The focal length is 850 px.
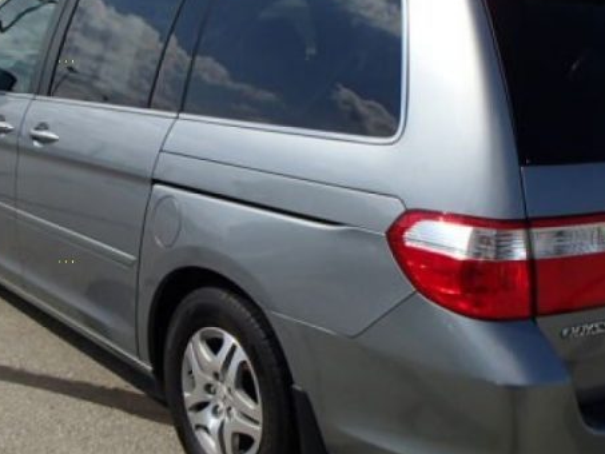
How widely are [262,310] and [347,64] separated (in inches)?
31.0

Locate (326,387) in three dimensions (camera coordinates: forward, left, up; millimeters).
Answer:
(2470, -70, -460)

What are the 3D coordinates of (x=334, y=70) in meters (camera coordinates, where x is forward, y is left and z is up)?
(2.58, -0.10, 0.48)

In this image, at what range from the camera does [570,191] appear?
2.19m

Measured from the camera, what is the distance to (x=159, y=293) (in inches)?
121

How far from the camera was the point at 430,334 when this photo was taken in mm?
2194

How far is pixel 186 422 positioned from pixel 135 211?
78cm

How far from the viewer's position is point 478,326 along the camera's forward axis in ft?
7.02

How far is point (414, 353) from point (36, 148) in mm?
2187

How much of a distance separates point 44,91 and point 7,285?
3.38 ft

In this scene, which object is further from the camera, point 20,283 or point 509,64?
point 20,283

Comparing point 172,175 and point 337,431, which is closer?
point 337,431

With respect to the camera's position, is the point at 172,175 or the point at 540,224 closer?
the point at 540,224

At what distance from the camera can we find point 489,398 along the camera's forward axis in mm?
2122

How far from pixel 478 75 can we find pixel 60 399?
7.79ft

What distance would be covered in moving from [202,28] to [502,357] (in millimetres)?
1664

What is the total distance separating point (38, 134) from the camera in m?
3.71

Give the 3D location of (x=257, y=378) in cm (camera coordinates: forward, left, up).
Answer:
(269, 14, -47)

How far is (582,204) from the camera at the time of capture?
2.19m

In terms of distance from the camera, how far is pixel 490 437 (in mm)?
2153

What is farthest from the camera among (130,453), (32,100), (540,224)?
(32,100)

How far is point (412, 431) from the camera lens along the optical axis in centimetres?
230

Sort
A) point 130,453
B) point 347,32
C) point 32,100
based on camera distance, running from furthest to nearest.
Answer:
point 32,100 > point 130,453 > point 347,32
